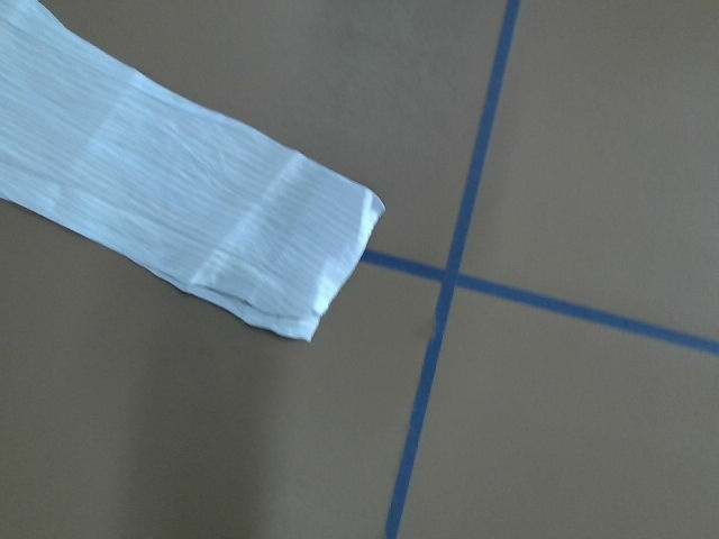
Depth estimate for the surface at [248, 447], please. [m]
Close to 0.355 metres.
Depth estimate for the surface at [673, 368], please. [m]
Close to 0.386 metres.
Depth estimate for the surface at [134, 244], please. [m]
Close to 0.356 metres.
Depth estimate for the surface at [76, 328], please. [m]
Close to 0.350 metres.
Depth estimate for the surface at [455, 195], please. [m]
Close to 0.380 metres.
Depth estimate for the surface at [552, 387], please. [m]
Close to 0.377 metres.
